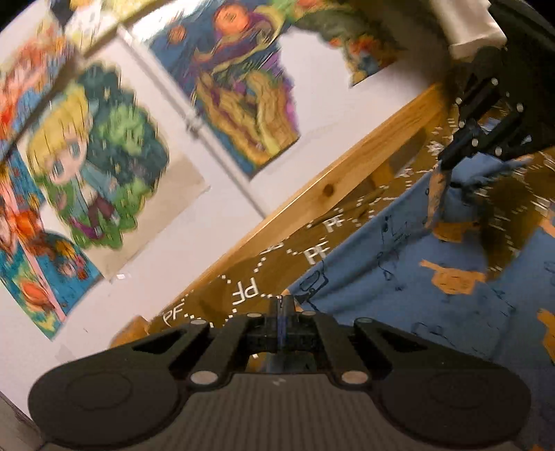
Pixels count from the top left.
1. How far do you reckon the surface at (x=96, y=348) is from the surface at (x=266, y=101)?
649 millimeters
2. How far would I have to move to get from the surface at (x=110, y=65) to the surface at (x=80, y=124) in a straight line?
117 millimeters
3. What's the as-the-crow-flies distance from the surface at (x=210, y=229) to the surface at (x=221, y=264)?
78 millimeters
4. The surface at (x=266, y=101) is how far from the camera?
407 millimeters
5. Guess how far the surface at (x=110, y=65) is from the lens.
293 millimeters
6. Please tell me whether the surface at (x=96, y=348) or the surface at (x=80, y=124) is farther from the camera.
The surface at (x=96, y=348)
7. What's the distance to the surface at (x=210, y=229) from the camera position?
455 millimeters
